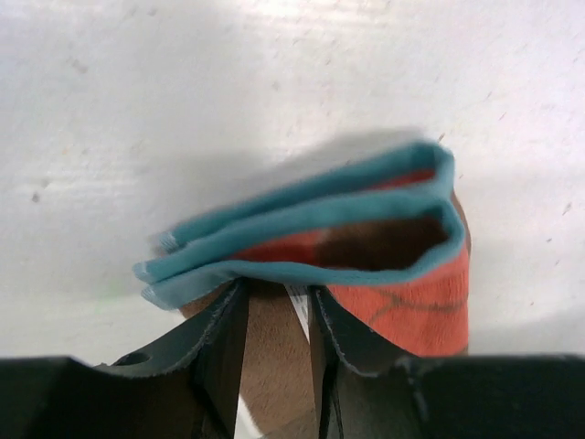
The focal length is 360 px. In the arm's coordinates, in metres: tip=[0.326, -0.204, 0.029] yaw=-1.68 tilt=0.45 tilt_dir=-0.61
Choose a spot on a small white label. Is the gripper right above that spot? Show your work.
Small white label: pixel (297, 293)
Going straight down, the gripper lands at: (278, 281)
Error right in the picture ≈ 0.010 m
Error up in the picture ≈ -0.013 m
Picture right, in the arm's axes = (cos(yaw), sin(yaw)) = (cos(-1.68), sin(-1.68)) = (-0.109, -0.994)
Picture up, in the arm's axes = (-sin(yaw), cos(yaw)) = (0.994, -0.109)
Move = error right · picture right + error up · picture up = 0.010 · (-0.109, -0.994) + (-0.013) · (0.994, -0.109) = (-0.014, -0.009) m
Goal = tip + move = (0.326, -0.204) + (-0.014, -0.009) = (0.312, -0.213) m
Length of the move = √((-0.014)² + (-0.009)²) = 0.017 m
Lined up (within 0.02 m)? 0.017 < 0.02, so yes
